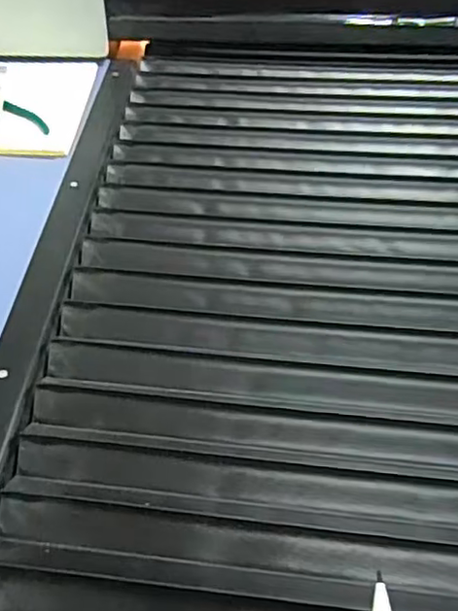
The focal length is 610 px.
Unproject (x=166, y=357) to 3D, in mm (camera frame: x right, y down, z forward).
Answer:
(-54, 45, 517)

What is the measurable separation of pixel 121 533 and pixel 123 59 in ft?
2.461

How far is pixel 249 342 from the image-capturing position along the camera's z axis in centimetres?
54.5

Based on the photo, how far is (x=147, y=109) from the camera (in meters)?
0.823

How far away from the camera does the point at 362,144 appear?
0.788m

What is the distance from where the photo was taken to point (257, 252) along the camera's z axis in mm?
618

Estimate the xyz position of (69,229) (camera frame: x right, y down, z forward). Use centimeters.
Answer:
(-16.6, -7.7, 62.5)

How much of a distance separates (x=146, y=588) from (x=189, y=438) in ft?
0.389

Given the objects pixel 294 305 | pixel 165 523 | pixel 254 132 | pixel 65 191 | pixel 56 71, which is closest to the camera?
pixel 165 523

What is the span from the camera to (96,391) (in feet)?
1.568

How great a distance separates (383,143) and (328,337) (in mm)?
336

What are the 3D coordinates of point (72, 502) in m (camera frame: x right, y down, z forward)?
(-0.110, 0.139, 0.408)

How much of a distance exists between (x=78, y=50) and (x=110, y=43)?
50mm

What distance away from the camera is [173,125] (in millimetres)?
786

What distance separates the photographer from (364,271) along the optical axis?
2.040ft

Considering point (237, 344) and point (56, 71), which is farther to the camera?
point (56, 71)

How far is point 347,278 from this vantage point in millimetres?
608

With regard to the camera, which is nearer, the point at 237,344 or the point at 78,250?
the point at 237,344

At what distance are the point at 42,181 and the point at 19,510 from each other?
16.64 inches

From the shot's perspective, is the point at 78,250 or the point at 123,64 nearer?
the point at 78,250

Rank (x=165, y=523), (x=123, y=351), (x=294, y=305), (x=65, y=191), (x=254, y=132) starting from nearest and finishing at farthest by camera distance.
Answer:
(x=165, y=523) → (x=123, y=351) → (x=294, y=305) → (x=65, y=191) → (x=254, y=132)

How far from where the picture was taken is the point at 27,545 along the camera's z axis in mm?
377

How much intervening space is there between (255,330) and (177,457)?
0.484 ft
